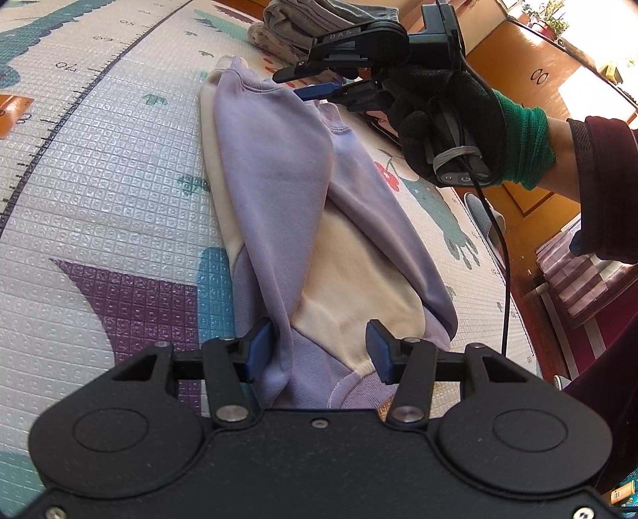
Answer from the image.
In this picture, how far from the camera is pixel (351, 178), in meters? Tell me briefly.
From the viewpoint of this photo, pixel (351, 178) is 0.315 meters away.

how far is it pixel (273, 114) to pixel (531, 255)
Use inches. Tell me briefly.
The estimated distance from pixel (531, 255) to pixel (273, 114) is 49.3 inches.

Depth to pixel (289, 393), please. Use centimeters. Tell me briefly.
Looking through the camera, pixel (289, 393) is about 14.4 centimeters away.

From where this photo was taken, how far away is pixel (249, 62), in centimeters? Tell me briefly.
In camera coordinates, pixel (249, 62) has a depth of 41.2 centimeters.

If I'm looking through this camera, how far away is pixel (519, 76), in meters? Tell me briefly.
Seen from the camera, pixel (519, 76) lies at a depth of 1.140 meters.

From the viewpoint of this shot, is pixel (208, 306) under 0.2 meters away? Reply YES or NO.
YES

